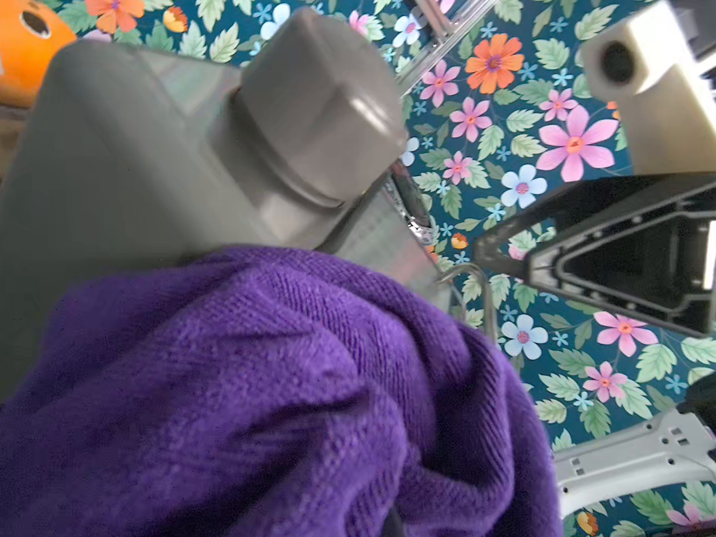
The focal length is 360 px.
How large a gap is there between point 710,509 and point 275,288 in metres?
0.927

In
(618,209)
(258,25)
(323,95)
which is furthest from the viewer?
(258,25)

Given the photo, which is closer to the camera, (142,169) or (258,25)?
(142,169)

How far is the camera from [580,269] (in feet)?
0.572

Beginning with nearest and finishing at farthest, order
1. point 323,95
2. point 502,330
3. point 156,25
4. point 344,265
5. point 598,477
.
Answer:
point 344,265, point 323,95, point 598,477, point 156,25, point 502,330

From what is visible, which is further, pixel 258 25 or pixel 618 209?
pixel 258 25

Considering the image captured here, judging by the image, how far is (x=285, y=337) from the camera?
0.079 meters

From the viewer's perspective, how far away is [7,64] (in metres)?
0.304

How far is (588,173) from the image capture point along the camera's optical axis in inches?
28.66

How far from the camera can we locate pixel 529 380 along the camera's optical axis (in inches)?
31.48

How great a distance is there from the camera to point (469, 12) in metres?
0.800

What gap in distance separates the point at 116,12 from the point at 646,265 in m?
0.669

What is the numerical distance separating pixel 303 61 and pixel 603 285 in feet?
0.536

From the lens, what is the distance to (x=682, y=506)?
67.6 cm

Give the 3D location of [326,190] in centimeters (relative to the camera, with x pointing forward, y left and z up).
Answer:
(15.4, 1.4, 3.1)

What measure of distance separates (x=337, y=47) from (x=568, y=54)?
0.810 m

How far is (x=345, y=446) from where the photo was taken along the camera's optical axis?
7.2 centimetres

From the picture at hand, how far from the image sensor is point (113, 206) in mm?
117

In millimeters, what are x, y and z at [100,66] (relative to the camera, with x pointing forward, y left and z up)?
(110, 83, 61)

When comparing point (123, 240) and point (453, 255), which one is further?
point (453, 255)

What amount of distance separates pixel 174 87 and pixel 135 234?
0.051m

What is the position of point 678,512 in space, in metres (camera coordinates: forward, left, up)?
(0.680, -0.568, -0.405)

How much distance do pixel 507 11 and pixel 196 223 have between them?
93.4 centimetres
